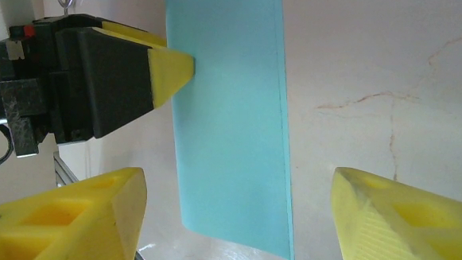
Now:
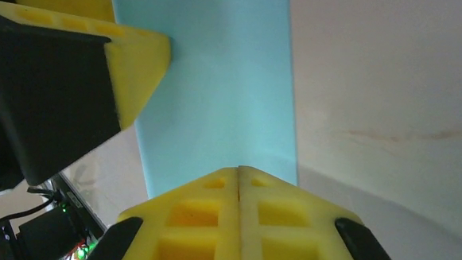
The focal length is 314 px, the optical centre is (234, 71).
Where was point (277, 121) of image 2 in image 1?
[276, 106]
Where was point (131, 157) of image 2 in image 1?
[165, 163]
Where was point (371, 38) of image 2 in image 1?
[325, 45]
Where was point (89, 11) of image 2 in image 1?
[151, 42]
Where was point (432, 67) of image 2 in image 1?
[355, 57]
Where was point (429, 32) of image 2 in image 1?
[351, 39]
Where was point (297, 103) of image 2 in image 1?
[288, 92]
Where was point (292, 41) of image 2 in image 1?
[284, 52]
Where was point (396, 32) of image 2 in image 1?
[337, 41]
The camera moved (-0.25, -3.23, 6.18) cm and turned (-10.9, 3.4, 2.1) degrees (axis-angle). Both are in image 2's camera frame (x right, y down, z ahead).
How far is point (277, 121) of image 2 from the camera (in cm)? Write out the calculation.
Match in image 1: (276, 106)
Lens distortion: small
With the camera's turn undone = (276, 106) rotated by (10.9, -3.4, -2.1) degrees = (257, 45)
Disparity in y = 45 − 121 = -76 px
Pixels from centre = 45 − 71 = -26 px
Depth = (focal length × move down − pixels from centre × move ahead) ÷ disparity = (314 × (-3.23) − (-26) × 6.18) ÷ (-76) = (-1014.22 − (-160.68)) ÷ (-76) = -853.54 ÷ (-76) = 11.2 cm
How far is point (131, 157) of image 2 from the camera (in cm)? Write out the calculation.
Match in image 1: (165, 163)
Lens distortion: small
With the camera's turn undone = (165, 163) rotated by (10.9, -3.4, -2.1) degrees = (150, 104)
Disparity in y = 104 − 157 = -53 px
Pixels from centre = 104 − 71 = 33 px
Depth = (focal length × move down − pixels from centre × move ahead) ÷ disparity = (314 × (-3.23) − 33 × 6.18) ÷ (-53) = (-1014.22 − 203.94) ÷ (-53) = -1218.16 ÷ (-53) = 23.0 cm
